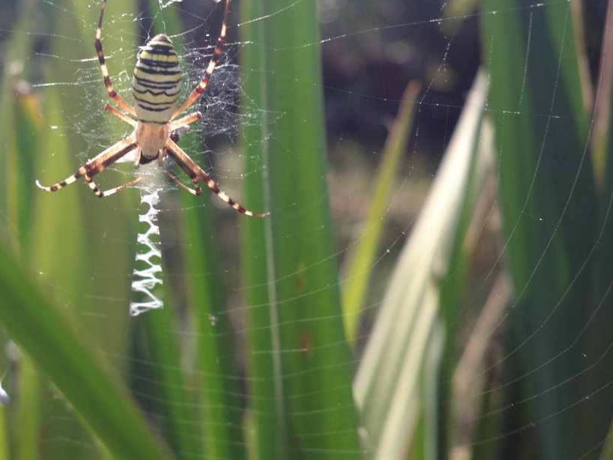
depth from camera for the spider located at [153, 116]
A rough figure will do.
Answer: about 0.10 m
